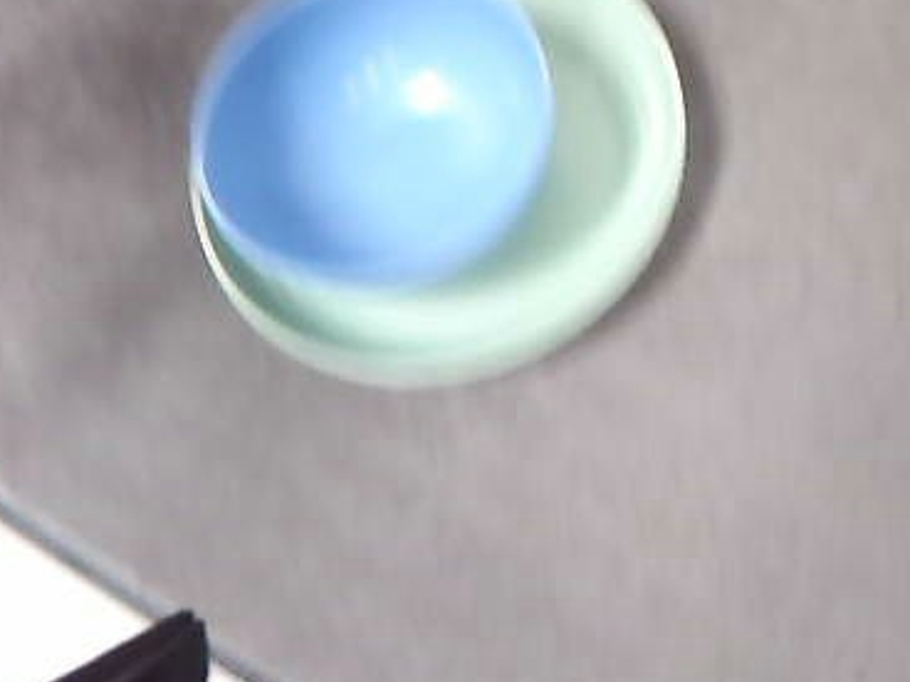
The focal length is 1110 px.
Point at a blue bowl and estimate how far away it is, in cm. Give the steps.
Location: (374, 109)
Edge pixels: (194, 121), (552, 121)
Span in pixels = 552 - 194 = 358 px
Real span ~ 13.5 cm
Depth = focal length * real span / span in pixels = 1110 * 13.5 / 358 = 41.9 cm
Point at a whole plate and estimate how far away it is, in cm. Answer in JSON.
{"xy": [582, 245], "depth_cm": 44.0}
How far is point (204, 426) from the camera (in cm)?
44.4
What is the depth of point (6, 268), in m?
0.478
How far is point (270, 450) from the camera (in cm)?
43.7
